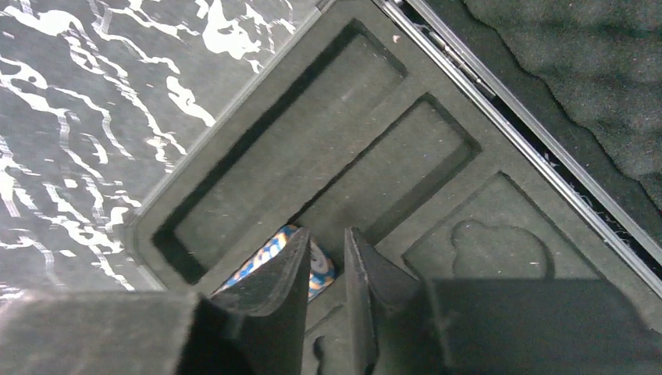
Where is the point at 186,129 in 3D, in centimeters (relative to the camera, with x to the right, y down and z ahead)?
(-10.5, -4.5, 24.4)

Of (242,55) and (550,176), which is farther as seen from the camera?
(242,55)

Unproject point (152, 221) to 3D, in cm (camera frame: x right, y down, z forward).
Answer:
(-10.6, 1.8, 20.0)

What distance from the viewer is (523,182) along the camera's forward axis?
0.161m

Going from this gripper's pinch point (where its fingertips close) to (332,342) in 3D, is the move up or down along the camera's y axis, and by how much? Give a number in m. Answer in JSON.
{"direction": "down", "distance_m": 0.066}

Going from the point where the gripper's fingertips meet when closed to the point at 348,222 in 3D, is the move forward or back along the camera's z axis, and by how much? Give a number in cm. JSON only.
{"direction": "forward", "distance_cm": 4.7}

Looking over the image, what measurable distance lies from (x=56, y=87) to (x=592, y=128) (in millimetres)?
353

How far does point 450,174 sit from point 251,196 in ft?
0.383

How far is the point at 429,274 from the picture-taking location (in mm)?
183

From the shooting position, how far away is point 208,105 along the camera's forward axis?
0.784 feet

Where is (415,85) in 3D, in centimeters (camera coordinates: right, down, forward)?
(4.1, -5.1, 16.4)

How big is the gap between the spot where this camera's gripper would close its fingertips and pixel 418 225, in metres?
0.051

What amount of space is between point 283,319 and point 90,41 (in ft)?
0.896

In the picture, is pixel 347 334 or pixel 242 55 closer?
pixel 347 334

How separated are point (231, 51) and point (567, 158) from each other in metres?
0.210

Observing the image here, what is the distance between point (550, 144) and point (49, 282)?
0.378 m

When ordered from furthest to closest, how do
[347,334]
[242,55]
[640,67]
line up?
[242,55]
[347,334]
[640,67]

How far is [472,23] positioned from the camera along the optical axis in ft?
0.537

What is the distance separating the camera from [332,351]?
0.624ft

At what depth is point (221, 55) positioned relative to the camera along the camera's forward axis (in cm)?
23.3

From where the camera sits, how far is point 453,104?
0.163 meters

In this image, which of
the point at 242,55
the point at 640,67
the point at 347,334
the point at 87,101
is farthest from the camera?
the point at 87,101

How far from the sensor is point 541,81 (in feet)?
0.512

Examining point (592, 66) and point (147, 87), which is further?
point (147, 87)

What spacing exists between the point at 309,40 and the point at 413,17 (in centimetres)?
5.3

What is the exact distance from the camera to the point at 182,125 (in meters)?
0.244

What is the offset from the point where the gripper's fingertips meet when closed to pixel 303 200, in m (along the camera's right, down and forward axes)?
(-0.013, -0.014, 0.031)
